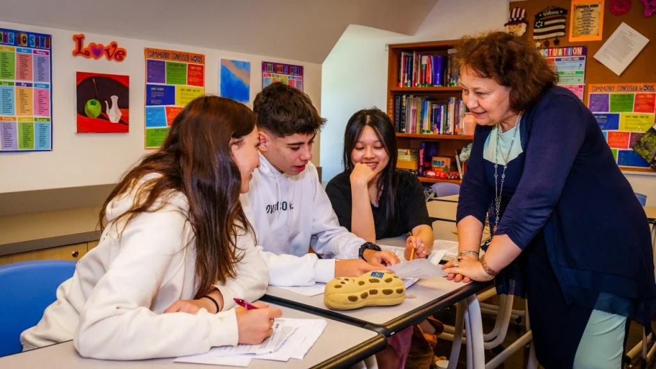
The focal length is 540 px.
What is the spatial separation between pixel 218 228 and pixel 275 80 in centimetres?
234

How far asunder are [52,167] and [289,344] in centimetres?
185

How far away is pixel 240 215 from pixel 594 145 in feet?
3.31

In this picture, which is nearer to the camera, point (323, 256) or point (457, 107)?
point (323, 256)

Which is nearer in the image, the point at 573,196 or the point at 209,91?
the point at 573,196

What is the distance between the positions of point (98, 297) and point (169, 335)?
0.47 ft

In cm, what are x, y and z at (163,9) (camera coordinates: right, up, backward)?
(-81, 85, -263)

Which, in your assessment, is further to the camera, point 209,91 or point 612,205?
point 209,91

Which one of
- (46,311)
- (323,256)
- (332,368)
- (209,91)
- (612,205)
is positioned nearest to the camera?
(332,368)

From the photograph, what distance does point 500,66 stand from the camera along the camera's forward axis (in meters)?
1.49

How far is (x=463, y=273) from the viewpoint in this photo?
1.57 m

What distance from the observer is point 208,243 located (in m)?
1.23

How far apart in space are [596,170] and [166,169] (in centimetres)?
116

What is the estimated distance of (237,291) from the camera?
1325mm

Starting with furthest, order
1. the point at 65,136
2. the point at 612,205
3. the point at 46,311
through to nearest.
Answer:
the point at 65,136
the point at 612,205
the point at 46,311

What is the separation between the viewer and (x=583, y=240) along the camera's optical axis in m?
1.51

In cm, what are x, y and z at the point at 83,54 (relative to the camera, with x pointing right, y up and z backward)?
(-112, 60, -246)

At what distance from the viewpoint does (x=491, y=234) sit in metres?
2.04

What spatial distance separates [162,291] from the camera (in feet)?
3.91

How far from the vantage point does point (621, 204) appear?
59.5 inches

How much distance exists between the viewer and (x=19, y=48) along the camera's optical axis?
2264 millimetres

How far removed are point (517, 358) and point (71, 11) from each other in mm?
2688

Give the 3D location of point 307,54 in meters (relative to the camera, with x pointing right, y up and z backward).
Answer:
(-0.14, 0.88, -3.64)
